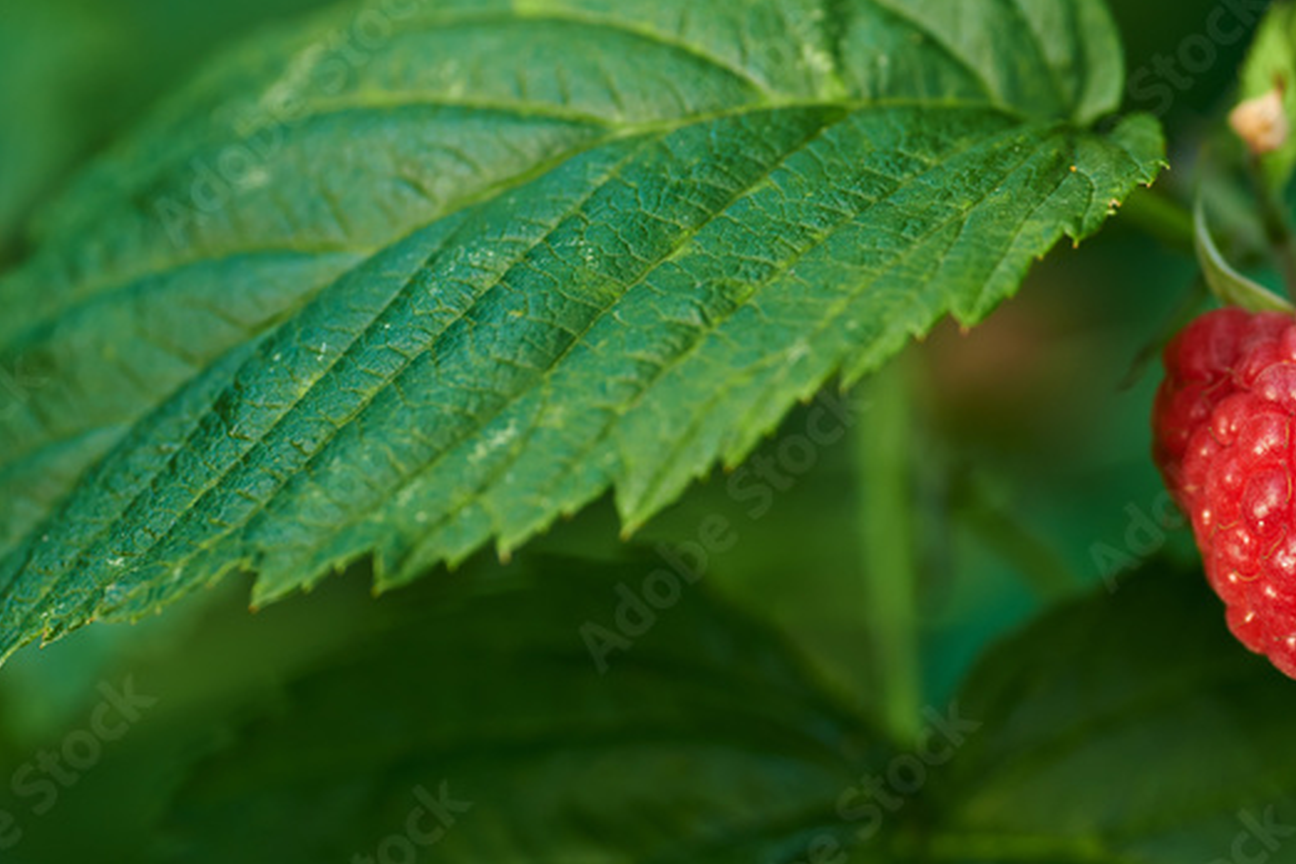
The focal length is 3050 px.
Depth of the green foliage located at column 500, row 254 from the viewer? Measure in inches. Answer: 5.9 inches
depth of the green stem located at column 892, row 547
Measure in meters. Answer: 0.201 meters
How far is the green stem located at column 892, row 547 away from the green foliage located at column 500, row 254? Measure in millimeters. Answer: 57 millimeters
